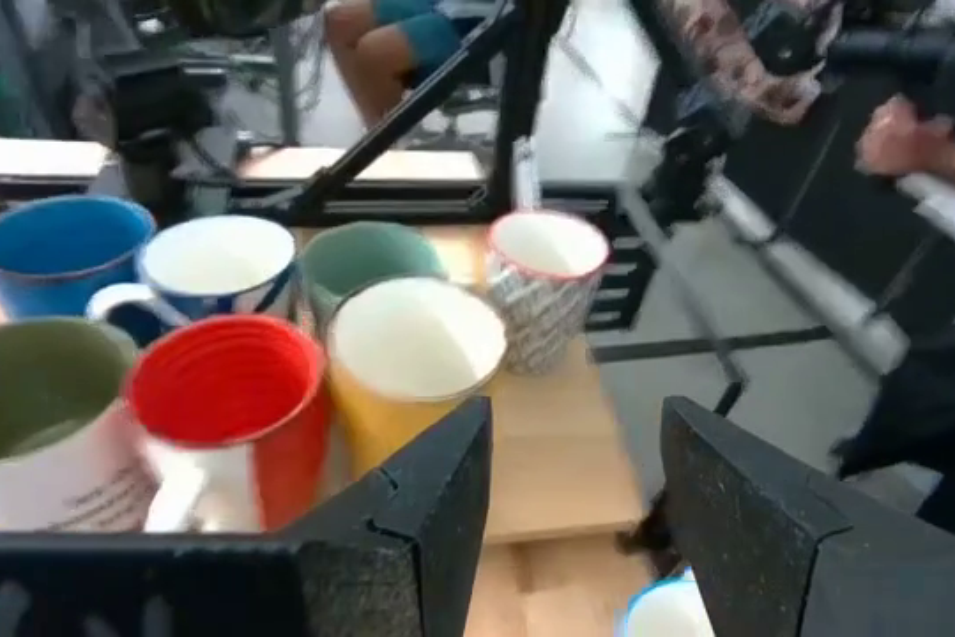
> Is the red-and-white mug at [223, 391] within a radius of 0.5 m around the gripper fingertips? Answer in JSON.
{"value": true}
